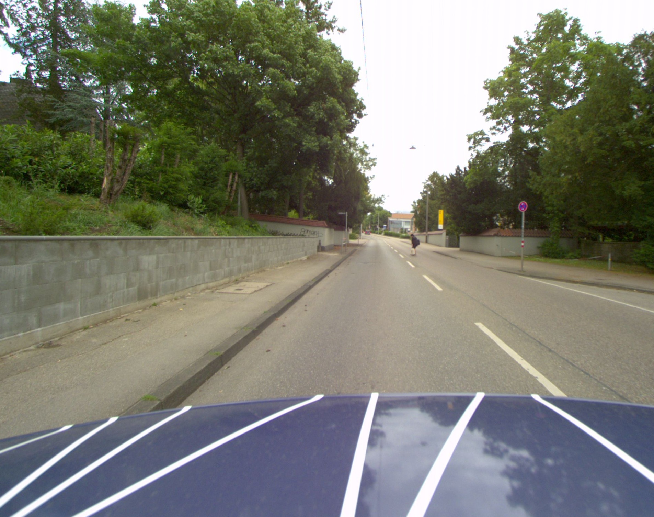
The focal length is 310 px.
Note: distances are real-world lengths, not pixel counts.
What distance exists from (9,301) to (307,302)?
498 centimetres

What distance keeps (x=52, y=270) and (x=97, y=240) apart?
290 centimetres

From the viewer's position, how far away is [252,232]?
16050 millimetres

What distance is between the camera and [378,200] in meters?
36.9

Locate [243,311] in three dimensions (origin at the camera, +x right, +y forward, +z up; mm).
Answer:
(-1535, 6537, -1003)

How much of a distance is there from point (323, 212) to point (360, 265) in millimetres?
9135

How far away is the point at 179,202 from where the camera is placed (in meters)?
11.1

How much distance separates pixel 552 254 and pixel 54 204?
77.9 feet

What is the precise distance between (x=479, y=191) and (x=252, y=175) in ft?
52.9

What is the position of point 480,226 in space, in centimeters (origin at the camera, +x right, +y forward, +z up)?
(1237, 2322, 250)

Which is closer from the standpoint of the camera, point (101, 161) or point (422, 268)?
point (101, 161)

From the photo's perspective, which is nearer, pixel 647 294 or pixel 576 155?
pixel 647 294

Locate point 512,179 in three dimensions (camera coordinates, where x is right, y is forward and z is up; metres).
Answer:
(15.68, 23.73, 6.57)

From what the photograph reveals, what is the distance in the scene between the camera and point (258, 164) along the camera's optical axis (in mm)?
18966

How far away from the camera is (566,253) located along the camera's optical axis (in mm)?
18425

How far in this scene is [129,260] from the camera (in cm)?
553

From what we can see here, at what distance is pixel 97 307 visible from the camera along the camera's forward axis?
5.02 metres

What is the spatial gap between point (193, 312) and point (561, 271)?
584 inches

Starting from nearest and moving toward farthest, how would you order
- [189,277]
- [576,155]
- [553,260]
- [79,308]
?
[79,308] → [189,277] → [576,155] → [553,260]

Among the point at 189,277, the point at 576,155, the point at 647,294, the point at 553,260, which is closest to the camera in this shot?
the point at 189,277

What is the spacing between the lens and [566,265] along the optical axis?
1499 cm

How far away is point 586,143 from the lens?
10.4 m
